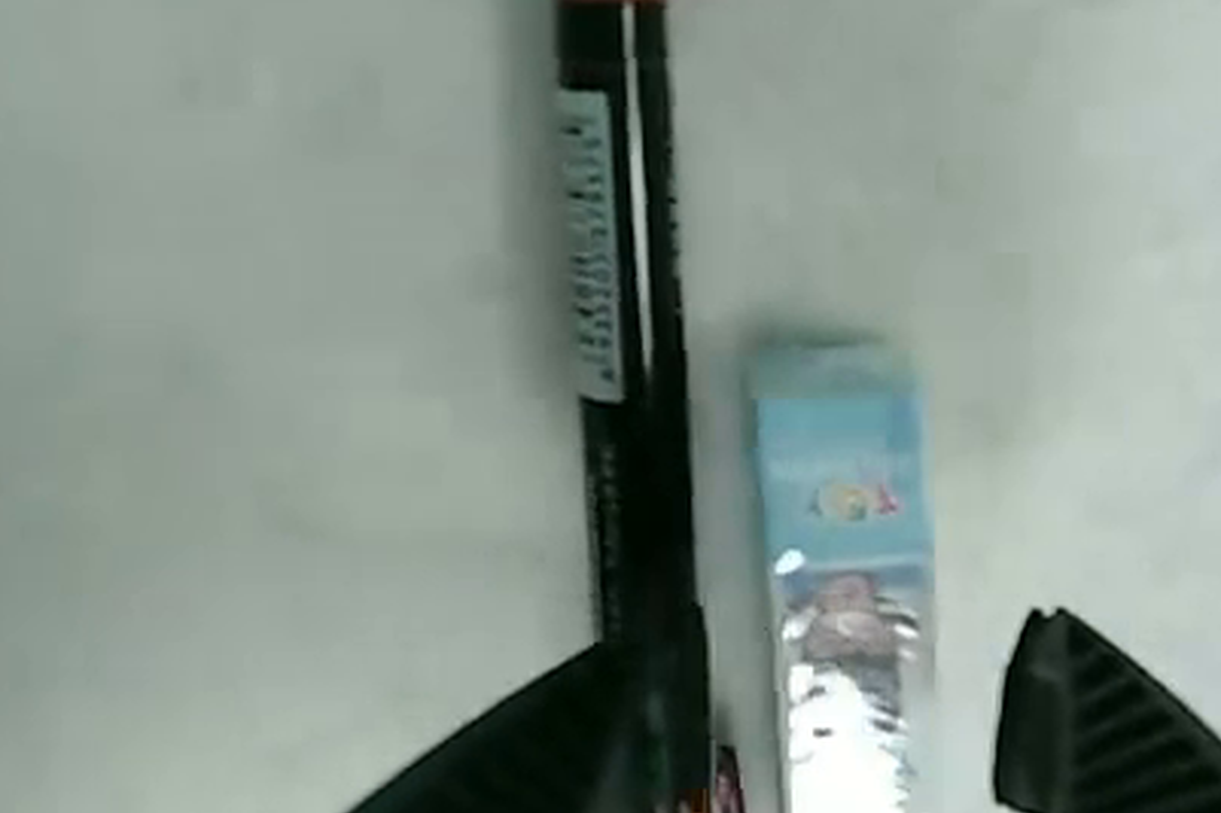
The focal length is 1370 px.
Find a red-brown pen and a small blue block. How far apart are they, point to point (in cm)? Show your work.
Red-brown pen: at (607, 175), depth ≈ 13.1 cm
Small blue block: at (841, 482), depth ≈ 14.1 cm
Gap in the image plane ≈ 3.7 cm
Depth gap = 14.1 - 13.1 = 1.0 cm
Straight-line distance = √(gap in the image plane² + depth gap²) = √(3.7² + 1.0²) = 3.8 cm
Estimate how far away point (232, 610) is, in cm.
15.1
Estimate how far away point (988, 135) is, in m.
0.14
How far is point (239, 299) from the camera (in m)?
0.14
